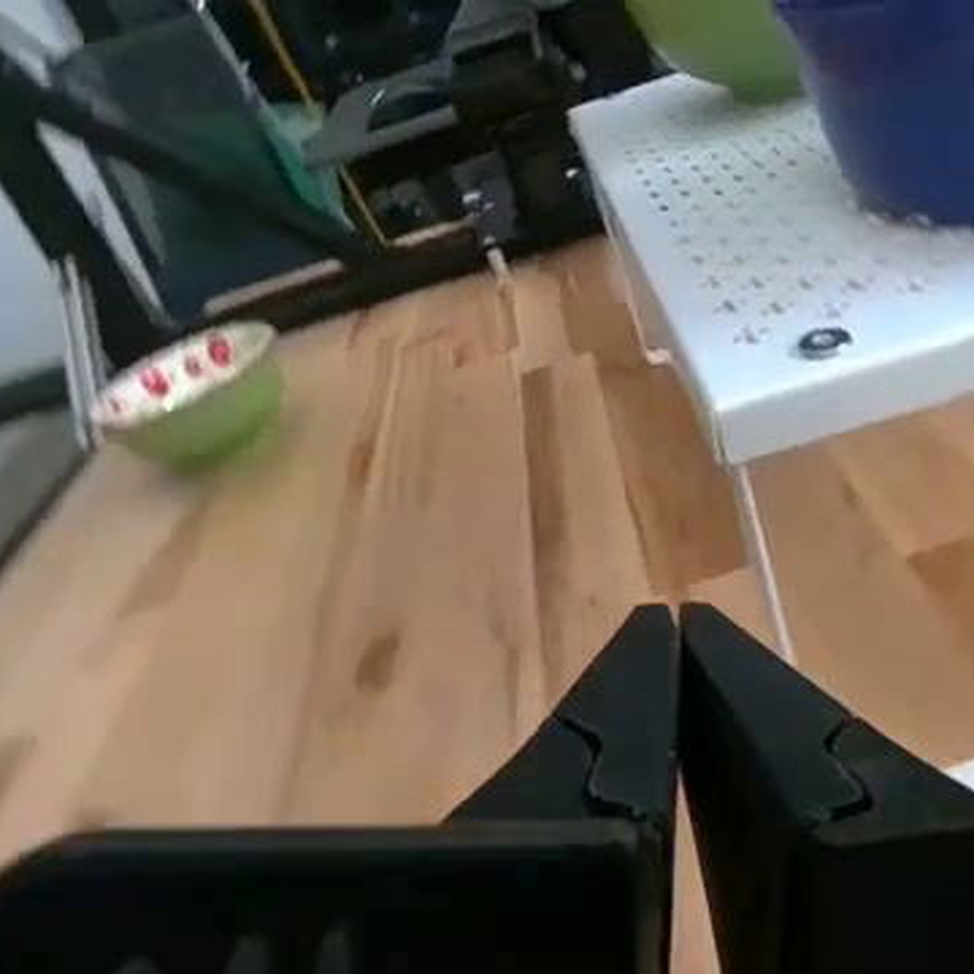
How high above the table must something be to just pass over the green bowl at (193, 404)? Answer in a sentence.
It reaches 0.05 m.
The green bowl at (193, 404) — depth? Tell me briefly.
Close to 0.49 m.
